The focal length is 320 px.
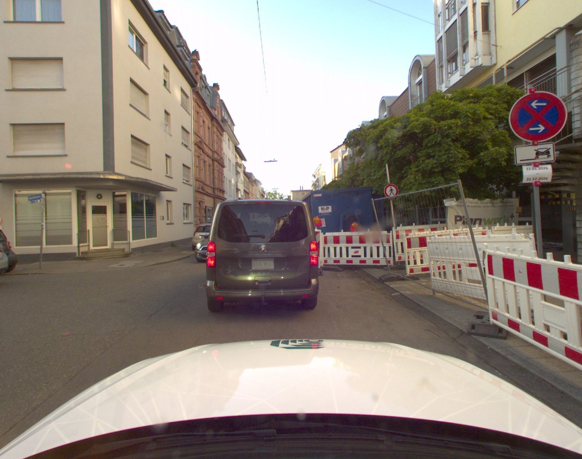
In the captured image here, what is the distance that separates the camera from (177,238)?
70.7ft

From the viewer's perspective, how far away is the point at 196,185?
2619 centimetres

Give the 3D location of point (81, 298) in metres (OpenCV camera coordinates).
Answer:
(-4.33, 1.41, 6.82)

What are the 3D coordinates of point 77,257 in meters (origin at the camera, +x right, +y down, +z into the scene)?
(-8.72, 1.10, 13.40)

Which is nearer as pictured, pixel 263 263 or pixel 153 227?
pixel 263 263

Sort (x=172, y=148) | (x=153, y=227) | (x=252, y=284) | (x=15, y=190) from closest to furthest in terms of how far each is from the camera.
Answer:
1. (x=252, y=284)
2. (x=15, y=190)
3. (x=153, y=227)
4. (x=172, y=148)

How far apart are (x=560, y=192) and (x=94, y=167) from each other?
16.4 meters

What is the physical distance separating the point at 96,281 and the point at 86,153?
7.13 m

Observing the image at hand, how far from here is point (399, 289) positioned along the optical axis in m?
6.91

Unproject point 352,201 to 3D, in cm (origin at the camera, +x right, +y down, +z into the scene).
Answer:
(219, -99, 1148)

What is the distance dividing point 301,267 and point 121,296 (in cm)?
415

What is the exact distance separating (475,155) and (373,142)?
298 cm

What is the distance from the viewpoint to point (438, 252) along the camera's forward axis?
594cm

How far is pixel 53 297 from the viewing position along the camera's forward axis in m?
6.95

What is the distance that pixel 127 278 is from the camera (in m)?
9.17

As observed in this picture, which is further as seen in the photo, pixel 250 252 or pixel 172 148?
pixel 172 148

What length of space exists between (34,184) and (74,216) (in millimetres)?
2008

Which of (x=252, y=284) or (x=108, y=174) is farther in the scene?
(x=108, y=174)

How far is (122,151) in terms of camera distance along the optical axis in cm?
1441

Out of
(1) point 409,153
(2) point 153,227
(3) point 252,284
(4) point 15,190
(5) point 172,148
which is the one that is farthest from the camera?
(5) point 172,148

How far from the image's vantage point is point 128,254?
14.7m

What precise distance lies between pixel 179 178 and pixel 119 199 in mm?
4463

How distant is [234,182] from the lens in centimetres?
4763
